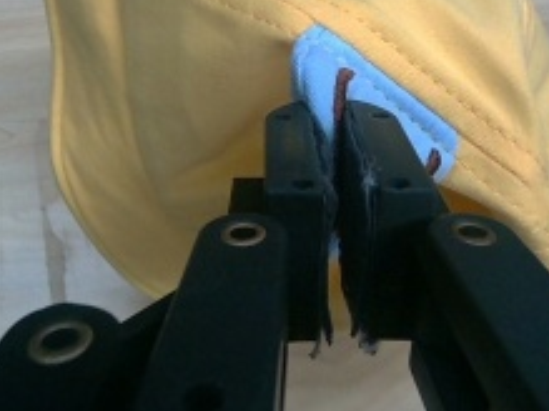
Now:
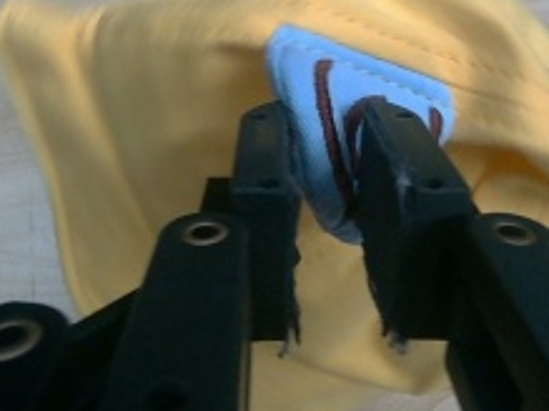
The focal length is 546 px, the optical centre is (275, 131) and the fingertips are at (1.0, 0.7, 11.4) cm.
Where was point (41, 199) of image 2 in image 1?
[12, 182]
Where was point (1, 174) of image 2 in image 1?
out of view
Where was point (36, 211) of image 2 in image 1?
[5, 193]
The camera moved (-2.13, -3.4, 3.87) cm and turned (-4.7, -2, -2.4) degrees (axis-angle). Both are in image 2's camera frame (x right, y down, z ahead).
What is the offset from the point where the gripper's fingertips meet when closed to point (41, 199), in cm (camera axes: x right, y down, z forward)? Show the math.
In image 1: (12, 182)
Lens distortion: small
With the camera's turn undone = (12, 182) rotated by (4.7, 2, 2.4) degrees = (35, 126)
Parallax in y = 126 - 199 = -73 px
Pixels from centre = 126 - 131 = -5 px
Depth = (focal length · move down - pixels from centre · move ahead) / parallax = (546 · (-3.4) - (-5) · 3.87) / (-73) = (-1856.4 - (-19.35)) / (-73) = -1837.05 / (-73) = 25.2 cm
Right of the camera = (x - centre x) · depth / focal length = (41 - 275) · 25.2 / 546 = -10.8 cm
Down from the camera = (y - centre y) · depth / focal length = (199 - 131) · 25.2 / 546 = 3.1 cm
Offset = (right, down, depth) - fingertips = (-10.8, 3.1, 25.2) - (1.0, 0.7, 11.4) = (-11.8, 2.4, 13.8) cm
Between the fingers? no
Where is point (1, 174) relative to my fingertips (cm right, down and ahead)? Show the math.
In image 1: out of view, so can't triangulate
Estimated depth ≈ 25.9 cm
Right of the camera = (x - centre x) · depth / focal length = (1 - 275) · 25.9 / 546 = -13.0 cm
Down from the camera = (y - centre y) · depth / focal length = (174 - 131) · 25.9 / 546 = 2.0 cm
Offset = (right, down, depth) - fingertips = (-13.0, 2.0, 25.9) - (1.0, 0.7, 11.4) = (-14.0, 1.3, 14.5) cm
Between the fingers? no
